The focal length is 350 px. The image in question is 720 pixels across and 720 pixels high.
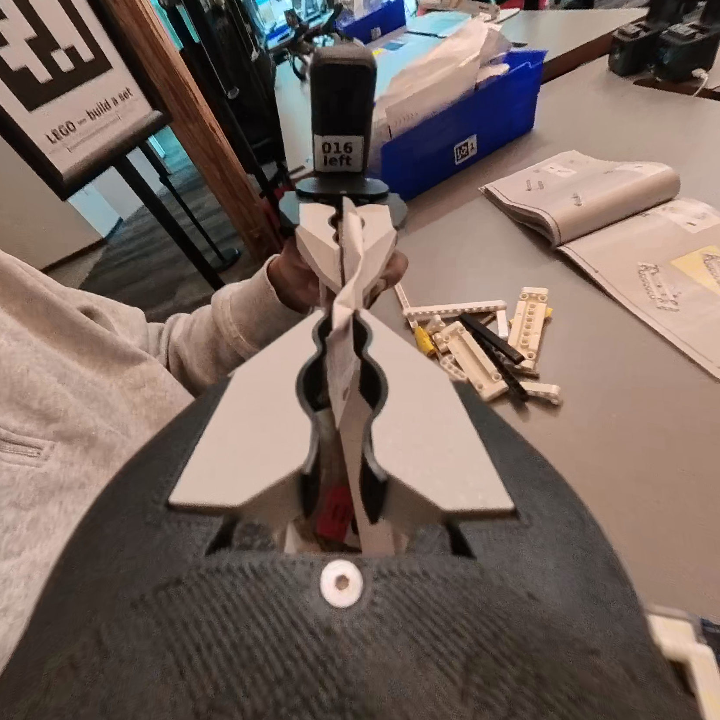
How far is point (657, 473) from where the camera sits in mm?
241

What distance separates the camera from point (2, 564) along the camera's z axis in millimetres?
186

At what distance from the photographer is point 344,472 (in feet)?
1.272

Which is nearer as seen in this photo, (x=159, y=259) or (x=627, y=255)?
(x=627, y=255)

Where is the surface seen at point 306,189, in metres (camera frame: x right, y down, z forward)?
(-0.040, -0.127, 0.251)

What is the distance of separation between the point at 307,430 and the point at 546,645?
0.052 meters

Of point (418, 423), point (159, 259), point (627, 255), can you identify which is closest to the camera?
point (418, 423)

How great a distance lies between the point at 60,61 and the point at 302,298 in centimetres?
47.0

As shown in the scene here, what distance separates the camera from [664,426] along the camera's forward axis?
10.06 inches

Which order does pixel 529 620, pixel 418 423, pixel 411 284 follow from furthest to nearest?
pixel 411 284, pixel 418 423, pixel 529 620

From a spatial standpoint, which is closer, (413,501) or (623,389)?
(413,501)

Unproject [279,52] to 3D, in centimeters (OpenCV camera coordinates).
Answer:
(-72.9, -277.2, 296.0)

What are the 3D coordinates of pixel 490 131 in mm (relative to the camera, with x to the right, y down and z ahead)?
(203, -360, 539)

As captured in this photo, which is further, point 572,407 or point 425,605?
point 572,407

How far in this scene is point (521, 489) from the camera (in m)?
0.070

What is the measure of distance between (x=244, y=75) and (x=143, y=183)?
1585 millimetres

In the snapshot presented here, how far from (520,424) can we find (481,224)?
293 millimetres

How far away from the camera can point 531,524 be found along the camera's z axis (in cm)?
6.5

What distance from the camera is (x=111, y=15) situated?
1.484 feet

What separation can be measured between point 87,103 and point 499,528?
669mm

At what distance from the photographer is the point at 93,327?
0.344 meters

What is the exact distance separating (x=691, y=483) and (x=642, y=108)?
1.823 feet

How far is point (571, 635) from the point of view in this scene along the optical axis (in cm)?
4.9
